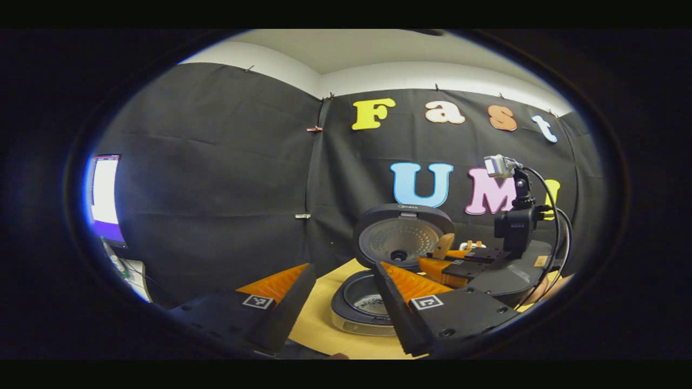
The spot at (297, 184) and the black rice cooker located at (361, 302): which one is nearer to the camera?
The black rice cooker located at (361, 302).

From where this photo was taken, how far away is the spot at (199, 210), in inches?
23.9 in.

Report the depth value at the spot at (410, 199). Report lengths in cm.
92.9 cm.

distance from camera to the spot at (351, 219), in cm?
113.7 cm.

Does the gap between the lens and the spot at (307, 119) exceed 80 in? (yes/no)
No.

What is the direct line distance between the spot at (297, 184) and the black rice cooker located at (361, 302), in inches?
35.2 in.

